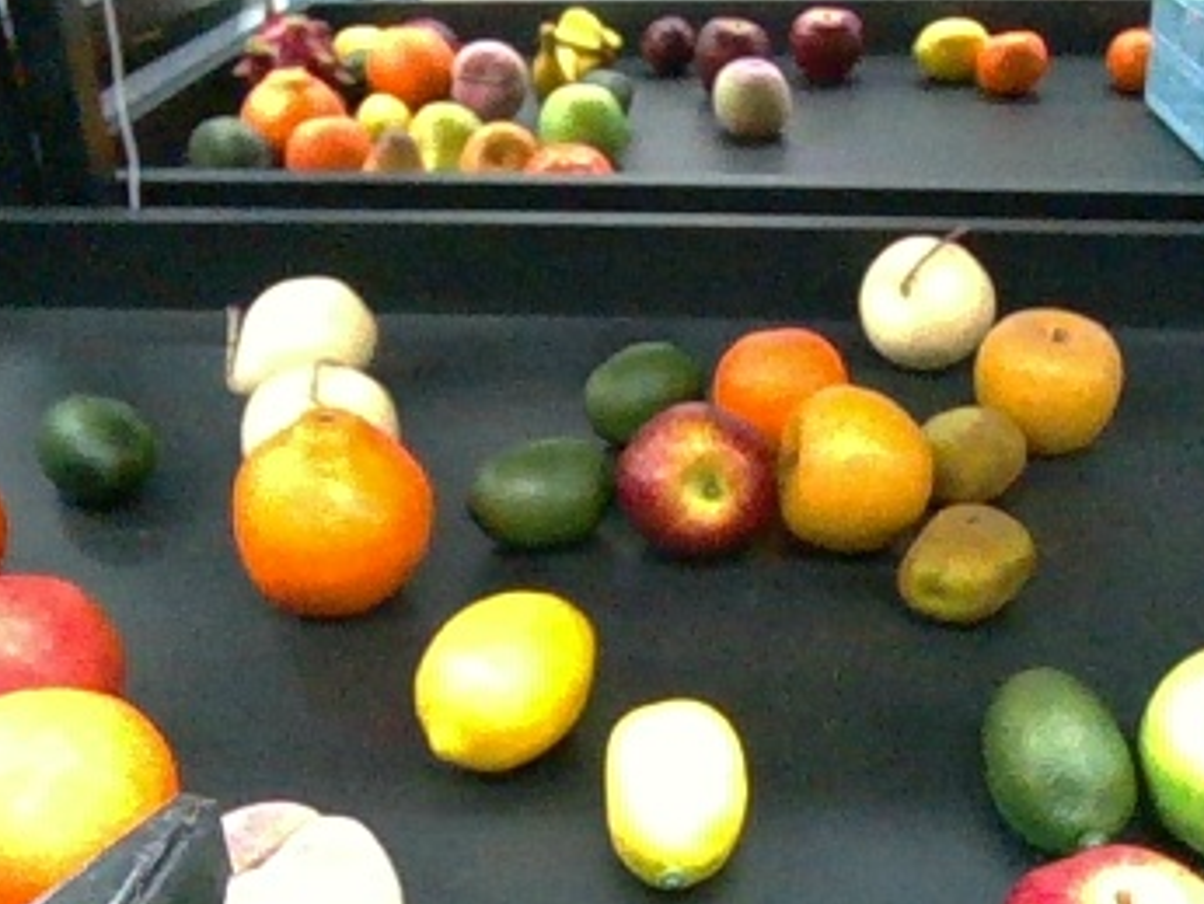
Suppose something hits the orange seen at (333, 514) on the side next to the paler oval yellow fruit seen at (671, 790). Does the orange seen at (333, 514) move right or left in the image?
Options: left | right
left
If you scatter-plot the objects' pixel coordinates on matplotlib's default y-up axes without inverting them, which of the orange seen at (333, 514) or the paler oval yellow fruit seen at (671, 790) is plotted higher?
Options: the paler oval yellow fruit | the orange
the paler oval yellow fruit
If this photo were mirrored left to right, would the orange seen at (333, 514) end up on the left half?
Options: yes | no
no
